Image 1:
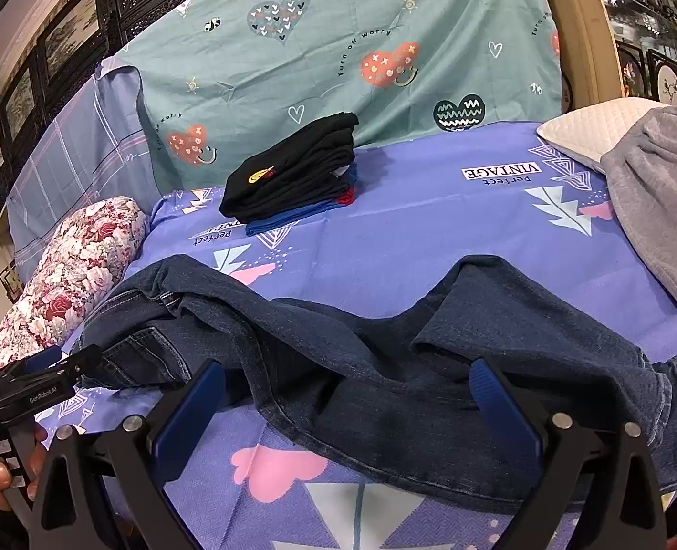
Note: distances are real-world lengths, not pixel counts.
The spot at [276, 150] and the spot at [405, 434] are 548 mm apart.
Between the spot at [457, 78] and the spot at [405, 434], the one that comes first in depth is the spot at [405, 434].
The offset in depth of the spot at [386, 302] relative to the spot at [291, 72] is -270 mm.
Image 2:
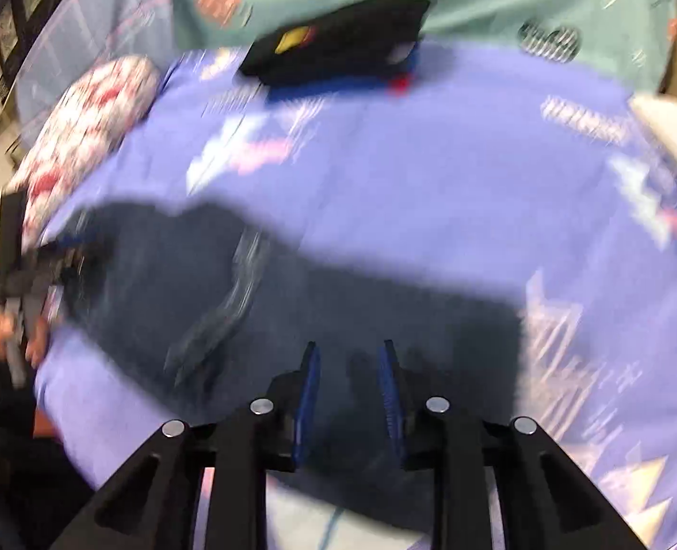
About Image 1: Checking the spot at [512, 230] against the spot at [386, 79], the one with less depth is the spot at [512, 230].
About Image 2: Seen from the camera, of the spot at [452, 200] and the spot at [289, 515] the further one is the spot at [452, 200].
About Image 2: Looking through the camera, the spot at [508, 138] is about 311 mm away.
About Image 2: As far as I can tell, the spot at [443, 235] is 246 mm from the camera.
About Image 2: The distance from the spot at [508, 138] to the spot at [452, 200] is 160 mm.
